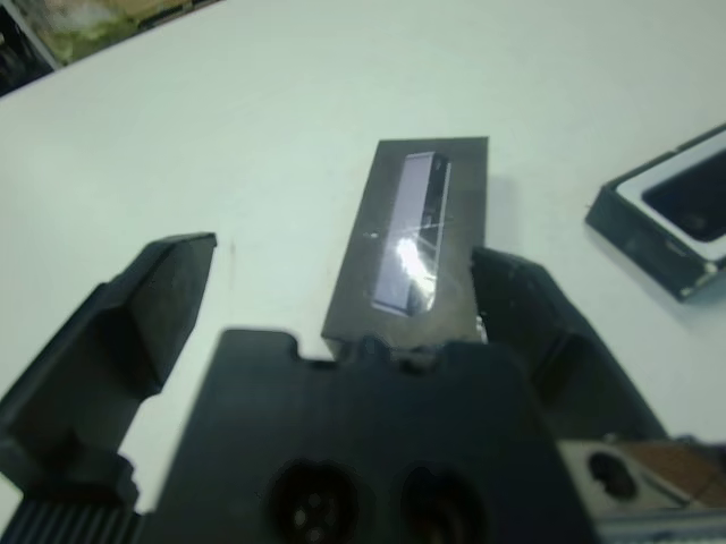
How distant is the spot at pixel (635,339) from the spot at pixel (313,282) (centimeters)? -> Roughly 13.2 cm.
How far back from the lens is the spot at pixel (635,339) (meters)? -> Maybe 0.122 m.
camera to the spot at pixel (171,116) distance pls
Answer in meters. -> It's about 0.304 m away.
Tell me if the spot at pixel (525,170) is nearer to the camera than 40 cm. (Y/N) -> Y
